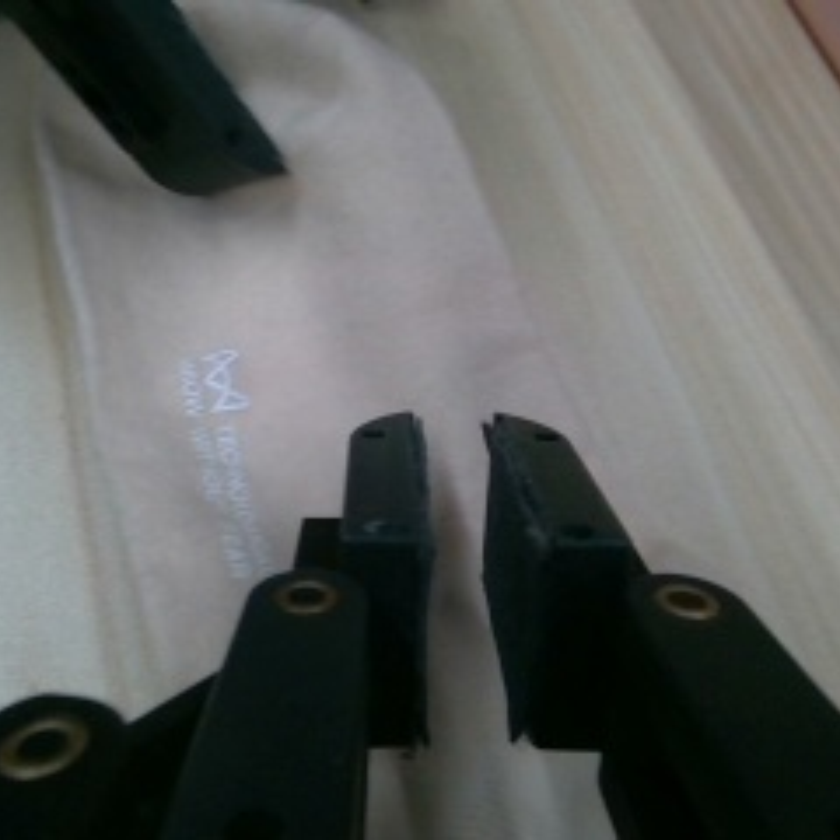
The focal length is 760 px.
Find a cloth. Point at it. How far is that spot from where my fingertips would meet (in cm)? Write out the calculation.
Where the fingertips would meet: at (437, 464), depth ≈ 11.2 cm
Cloth: at (299, 306), depth ≈ 14.1 cm
Ahead = object depth - fingertip depth = 14.1 - 11.2 = 2.9 cm
Right of the fingertips ≈ -2.3 cm
Down from the fingertips ≈ -2.8 cm
Total distance = √(ahead² + right² + down²) = √(2.9² + (-2.3)² + (-2.8)²) = 4.6 cm
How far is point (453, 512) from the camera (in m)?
0.109
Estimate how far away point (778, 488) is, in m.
0.136
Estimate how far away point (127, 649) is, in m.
0.114
